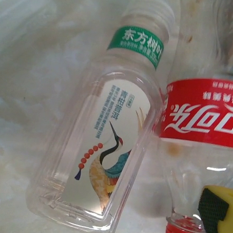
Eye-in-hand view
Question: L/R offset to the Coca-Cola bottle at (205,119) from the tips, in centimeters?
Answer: 7.6 cm right.

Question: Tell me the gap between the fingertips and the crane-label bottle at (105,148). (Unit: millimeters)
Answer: 31 mm.

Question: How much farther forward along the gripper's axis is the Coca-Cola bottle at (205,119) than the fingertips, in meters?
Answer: 0.062 m.

